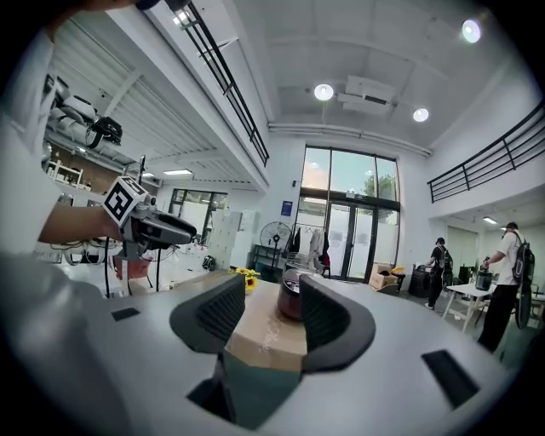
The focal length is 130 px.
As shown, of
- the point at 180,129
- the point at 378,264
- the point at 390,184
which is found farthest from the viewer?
the point at 390,184

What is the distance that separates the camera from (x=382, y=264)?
10.407 ft

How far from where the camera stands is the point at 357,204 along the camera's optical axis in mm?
3727

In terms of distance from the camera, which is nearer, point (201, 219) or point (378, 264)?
point (378, 264)

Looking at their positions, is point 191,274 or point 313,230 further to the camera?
point 313,230

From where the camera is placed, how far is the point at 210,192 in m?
4.861

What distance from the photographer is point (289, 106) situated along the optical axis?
397.3 cm

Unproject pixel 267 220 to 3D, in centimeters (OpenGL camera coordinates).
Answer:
(-16.4, -18.4, -395.2)

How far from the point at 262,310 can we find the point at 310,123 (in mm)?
5357

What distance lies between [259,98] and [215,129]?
9.402ft

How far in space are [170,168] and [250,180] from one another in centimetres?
282.0

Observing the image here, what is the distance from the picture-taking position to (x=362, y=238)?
3.531 metres

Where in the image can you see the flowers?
(247,278)

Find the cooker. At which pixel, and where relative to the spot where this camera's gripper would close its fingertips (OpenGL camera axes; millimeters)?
[289, 303], offset (86, -392, -458)

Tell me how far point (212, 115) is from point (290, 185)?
299.3 centimetres

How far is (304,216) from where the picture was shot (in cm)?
399.5

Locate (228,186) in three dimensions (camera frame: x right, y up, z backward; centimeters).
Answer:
(-161.5, 99.0, -449.0)

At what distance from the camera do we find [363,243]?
3.506 meters

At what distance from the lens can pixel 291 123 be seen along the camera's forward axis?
4163 millimetres
